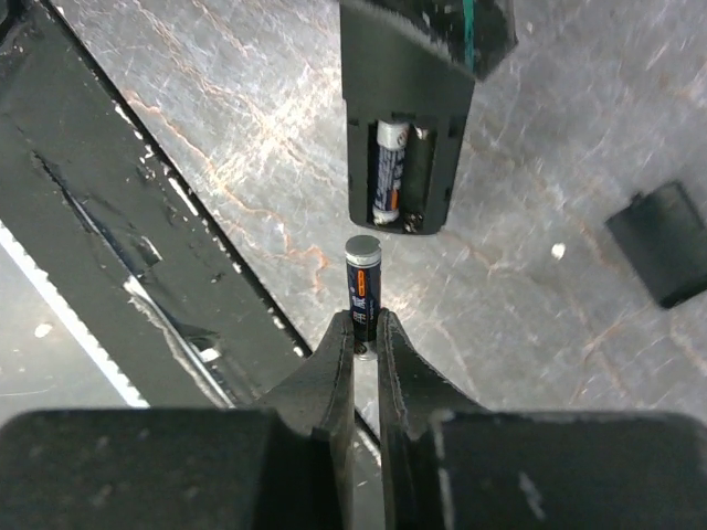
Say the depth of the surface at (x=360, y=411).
Its depth is about 295 mm.
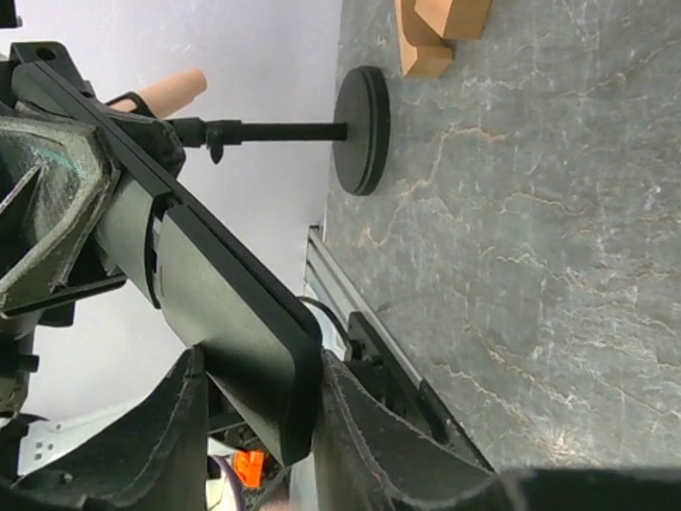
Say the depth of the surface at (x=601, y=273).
Its depth is about 279 mm.
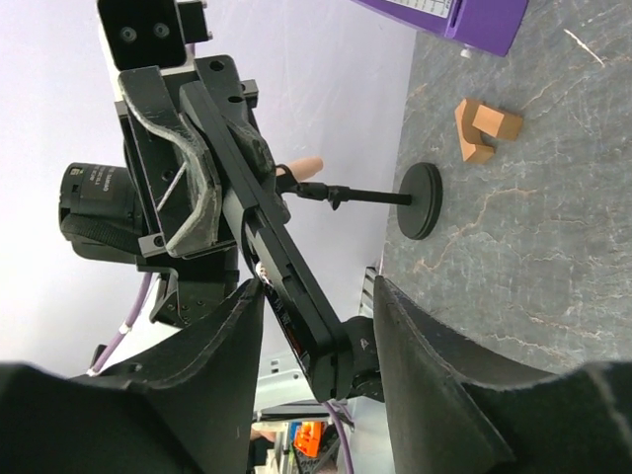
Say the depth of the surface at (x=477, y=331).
Its depth is about 477 mm.
